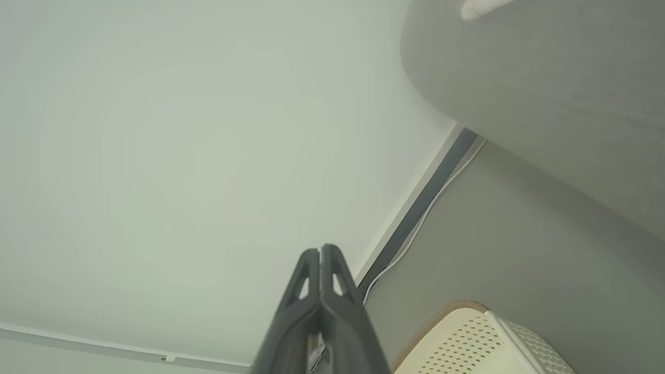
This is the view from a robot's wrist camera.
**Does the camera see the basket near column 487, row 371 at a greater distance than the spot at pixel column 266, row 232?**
no

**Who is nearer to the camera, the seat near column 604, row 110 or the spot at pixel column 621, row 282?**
It's the seat near column 604, row 110.

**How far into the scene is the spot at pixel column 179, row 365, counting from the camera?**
Roughly 91.0 cm.

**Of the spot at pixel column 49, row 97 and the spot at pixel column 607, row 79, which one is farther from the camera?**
The spot at pixel column 49, row 97.

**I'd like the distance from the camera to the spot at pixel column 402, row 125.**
About 75.8 cm from the camera.

